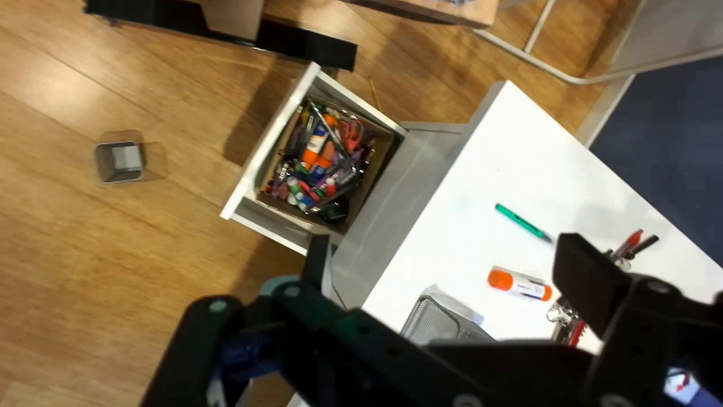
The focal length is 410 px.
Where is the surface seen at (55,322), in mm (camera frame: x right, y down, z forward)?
(-878, 330, 1181)

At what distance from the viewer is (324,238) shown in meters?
0.15

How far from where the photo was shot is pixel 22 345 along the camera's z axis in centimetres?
116.7

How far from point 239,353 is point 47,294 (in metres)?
1.36

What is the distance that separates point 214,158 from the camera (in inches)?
47.35

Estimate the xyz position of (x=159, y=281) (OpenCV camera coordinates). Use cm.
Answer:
(-61.0, 22.2, 123.8)

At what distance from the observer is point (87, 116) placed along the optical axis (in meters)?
1.09

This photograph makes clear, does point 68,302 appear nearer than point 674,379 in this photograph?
No

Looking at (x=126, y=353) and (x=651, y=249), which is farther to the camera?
(x=126, y=353)

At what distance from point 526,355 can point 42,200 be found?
4.417 ft

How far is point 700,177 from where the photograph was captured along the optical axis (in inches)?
41.53

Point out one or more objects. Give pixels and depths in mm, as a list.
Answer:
- green pen (522,221): 603 mm

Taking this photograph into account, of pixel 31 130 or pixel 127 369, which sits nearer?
pixel 31 130

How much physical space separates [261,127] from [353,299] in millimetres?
743

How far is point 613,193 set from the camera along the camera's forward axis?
0.65 metres

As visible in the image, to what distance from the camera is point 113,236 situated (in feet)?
3.85

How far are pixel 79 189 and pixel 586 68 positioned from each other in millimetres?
1629

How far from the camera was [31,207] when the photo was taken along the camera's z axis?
1.10 metres
